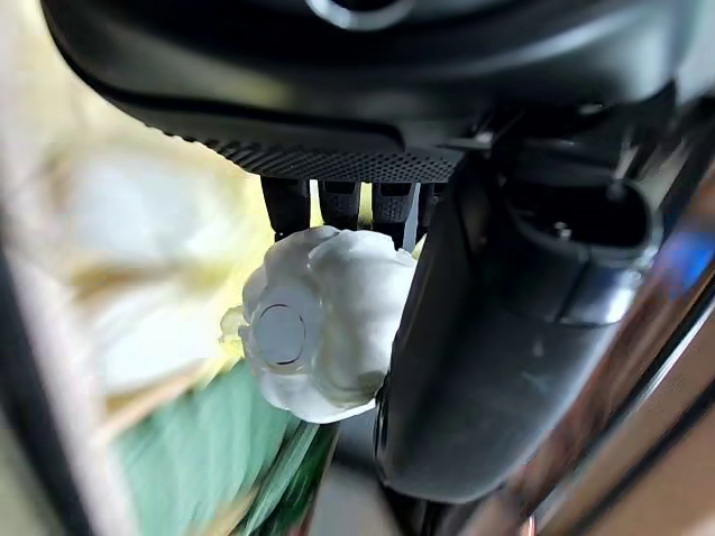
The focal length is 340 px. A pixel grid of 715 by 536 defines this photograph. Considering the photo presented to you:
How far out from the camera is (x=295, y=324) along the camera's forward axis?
102 mm

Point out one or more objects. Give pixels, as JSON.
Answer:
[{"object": "cabbage", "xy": [322, 324]}]

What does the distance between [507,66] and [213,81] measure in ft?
0.125

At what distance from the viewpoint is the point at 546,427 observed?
0.059m

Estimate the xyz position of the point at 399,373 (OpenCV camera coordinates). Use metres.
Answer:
(0.009, 0.022, 0.070)

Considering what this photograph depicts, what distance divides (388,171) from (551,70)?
0.127 feet

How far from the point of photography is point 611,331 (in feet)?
0.159

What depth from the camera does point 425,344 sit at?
0.059 metres

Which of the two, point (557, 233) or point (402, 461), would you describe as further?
point (402, 461)

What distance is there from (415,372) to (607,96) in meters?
0.051

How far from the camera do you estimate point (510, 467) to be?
0.068 meters

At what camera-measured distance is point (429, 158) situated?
0.216 feet

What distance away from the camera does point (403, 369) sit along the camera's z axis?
2.64 inches

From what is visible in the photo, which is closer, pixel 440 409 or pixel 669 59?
pixel 669 59

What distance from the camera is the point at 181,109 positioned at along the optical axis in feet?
0.181

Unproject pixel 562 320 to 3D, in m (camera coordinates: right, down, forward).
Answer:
(0.028, 0.007, 0.045)

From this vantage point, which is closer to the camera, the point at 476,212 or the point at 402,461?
the point at 476,212

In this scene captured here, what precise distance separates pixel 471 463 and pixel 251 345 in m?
0.073
